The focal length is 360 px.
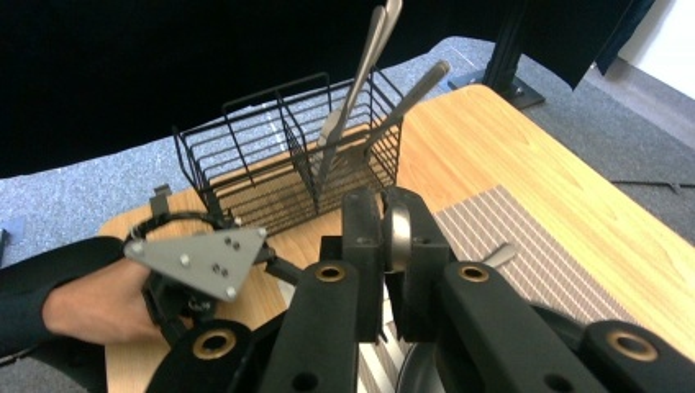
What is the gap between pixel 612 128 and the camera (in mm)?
1406

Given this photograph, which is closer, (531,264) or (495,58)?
(531,264)

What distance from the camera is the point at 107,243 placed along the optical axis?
1.309ft

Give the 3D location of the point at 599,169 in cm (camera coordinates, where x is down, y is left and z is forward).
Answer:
(-9.9, -91.4, 127.4)

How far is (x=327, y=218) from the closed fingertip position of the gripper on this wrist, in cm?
32.1

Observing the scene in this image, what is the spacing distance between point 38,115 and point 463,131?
109.0cm

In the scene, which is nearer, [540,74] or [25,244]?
[25,244]

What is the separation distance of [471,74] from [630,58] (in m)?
0.656

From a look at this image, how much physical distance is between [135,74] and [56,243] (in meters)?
0.663

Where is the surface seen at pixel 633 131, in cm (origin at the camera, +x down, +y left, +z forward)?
(-25.7, -113.3, 138.9)

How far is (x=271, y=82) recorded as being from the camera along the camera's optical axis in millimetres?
1200

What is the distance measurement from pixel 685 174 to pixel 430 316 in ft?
5.460

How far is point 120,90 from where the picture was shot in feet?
3.241

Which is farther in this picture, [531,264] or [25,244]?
[25,244]

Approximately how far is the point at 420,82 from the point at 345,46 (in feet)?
3.308

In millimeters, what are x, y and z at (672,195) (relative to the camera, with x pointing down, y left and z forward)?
(-4, -1102, 1191)

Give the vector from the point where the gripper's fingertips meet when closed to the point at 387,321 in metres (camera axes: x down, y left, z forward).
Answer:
(0.112, -0.031, 0.229)

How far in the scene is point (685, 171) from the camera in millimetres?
1254

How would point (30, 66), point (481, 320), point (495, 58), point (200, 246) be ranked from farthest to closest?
point (495, 58), point (30, 66), point (200, 246), point (481, 320)

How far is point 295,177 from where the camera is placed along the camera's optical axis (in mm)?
470

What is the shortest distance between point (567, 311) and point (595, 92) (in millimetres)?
1596

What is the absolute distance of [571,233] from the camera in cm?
40.6

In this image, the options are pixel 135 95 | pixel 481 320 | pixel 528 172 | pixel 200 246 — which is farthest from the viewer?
pixel 135 95

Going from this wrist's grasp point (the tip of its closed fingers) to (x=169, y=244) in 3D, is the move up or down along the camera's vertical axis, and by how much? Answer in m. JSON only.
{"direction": "down", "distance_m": 0.023}

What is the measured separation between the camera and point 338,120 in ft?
1.251

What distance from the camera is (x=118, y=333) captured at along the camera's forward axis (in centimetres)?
29.8

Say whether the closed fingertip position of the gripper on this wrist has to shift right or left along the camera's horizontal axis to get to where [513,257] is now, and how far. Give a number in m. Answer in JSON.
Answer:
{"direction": "right", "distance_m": 0.175}
